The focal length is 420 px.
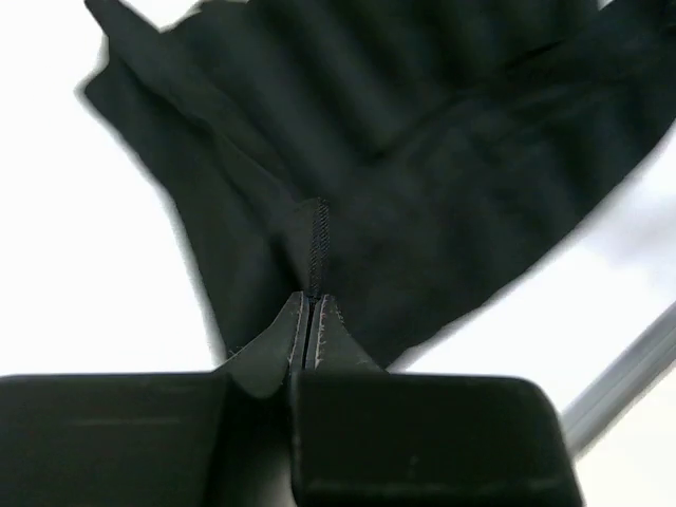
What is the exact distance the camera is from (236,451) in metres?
0.047

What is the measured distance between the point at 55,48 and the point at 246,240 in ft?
0.588

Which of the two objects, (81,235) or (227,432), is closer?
(227,432)

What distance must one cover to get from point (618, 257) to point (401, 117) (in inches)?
9.14

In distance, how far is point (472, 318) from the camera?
12.17 inches

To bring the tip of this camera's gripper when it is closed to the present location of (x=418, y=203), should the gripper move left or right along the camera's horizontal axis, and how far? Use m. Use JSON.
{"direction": "right", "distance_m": 0.068}

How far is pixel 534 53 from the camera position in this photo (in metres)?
0.327

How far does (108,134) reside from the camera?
267 millimetres

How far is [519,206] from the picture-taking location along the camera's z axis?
30.9 centimetres

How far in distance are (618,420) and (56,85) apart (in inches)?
18.81

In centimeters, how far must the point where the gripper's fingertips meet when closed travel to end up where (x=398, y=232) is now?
14.8

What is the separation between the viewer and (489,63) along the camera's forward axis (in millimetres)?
315

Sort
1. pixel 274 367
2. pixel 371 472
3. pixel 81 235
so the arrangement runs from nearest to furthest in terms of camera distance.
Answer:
1. pixel 371 472
2. pixel 274 367
3. pixel 81 235

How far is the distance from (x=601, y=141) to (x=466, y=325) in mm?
184

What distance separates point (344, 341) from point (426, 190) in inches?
8.58

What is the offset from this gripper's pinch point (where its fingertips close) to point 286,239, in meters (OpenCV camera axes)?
(-0.022, -0.028, 0.111)

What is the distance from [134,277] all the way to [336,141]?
0.519 feet

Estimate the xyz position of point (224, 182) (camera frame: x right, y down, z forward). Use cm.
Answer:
(-6.8, -4.9, 26.9)

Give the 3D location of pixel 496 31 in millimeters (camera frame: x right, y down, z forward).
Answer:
(127, -172, 312)

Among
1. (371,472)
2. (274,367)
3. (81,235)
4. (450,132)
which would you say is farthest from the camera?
(450,132)

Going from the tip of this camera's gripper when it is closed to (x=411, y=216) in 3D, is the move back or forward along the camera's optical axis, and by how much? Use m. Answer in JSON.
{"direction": "forward", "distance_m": 0.139}

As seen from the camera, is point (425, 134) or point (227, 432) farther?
point (425, 134)

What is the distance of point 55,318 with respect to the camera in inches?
9.43

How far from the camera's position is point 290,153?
275 mm

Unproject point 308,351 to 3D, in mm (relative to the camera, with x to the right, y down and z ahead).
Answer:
(-5, 21, 93)

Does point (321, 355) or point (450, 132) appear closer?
point (321, 355)

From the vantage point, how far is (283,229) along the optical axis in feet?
0.858
